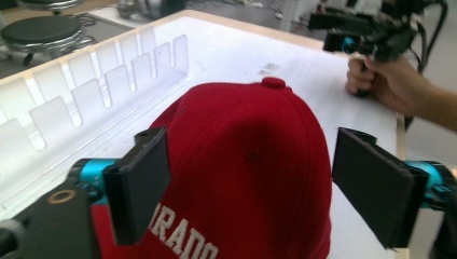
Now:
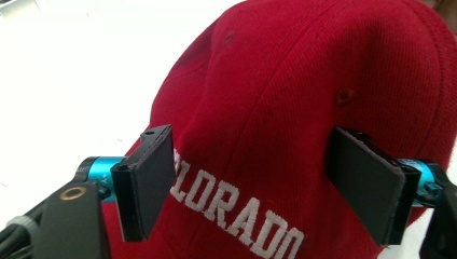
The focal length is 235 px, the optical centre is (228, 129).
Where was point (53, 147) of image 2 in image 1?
[49, 179]
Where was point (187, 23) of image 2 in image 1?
[176, 86]
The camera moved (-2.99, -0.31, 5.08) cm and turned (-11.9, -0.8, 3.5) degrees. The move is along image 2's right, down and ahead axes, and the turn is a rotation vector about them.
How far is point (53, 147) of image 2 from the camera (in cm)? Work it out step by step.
Same point in image 1: (49, 179)
Lens distortion: small
With the camera's turn undone = (49, 179) rotated by (11.9, 0.8, -3.5) degrees = (61, 140)
Parallax in x = 61 - 53 = 8 px, too small to triangulate
Depth ~ 18.7 cm
